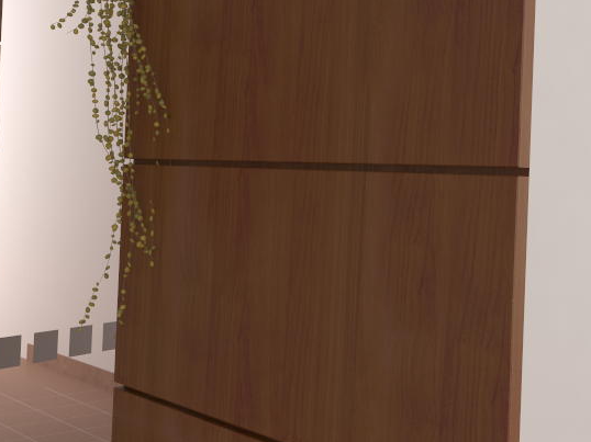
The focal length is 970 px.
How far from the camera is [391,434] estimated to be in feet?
4.07

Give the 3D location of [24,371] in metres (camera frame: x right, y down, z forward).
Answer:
(-1.55, 0.86, 5.86)

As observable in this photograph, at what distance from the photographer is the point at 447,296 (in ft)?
3.82

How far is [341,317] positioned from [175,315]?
1.36 feet

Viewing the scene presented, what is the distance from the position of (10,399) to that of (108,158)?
12.4 feet

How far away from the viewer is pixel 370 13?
1272 mm

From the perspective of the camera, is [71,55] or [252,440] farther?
[71,55]

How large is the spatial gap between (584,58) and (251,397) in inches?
27.6

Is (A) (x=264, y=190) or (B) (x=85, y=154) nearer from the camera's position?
(A) (x=264, y=190)

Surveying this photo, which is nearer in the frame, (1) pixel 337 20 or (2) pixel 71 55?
(1) pixel 337 20

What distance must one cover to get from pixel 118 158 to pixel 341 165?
4.15m

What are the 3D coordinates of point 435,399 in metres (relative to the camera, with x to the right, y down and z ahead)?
(0.17, 0.22, 1.18)

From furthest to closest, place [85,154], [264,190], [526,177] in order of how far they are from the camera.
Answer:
1. [85,154]
2. [264,190]
3. [526,177]

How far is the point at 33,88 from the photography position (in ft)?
20.4

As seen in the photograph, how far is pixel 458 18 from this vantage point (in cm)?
115

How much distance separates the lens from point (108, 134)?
5.45m

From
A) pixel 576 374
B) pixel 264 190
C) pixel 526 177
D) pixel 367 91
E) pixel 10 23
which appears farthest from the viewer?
pixel 10 23

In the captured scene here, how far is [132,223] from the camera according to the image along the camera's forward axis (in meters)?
1.68

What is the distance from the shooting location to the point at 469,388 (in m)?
1.14

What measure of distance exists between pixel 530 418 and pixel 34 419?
157 inches

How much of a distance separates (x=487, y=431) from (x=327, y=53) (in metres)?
0.55

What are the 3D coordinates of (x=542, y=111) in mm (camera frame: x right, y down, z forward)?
(285, -127, 1101)

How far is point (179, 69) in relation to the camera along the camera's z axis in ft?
5.38
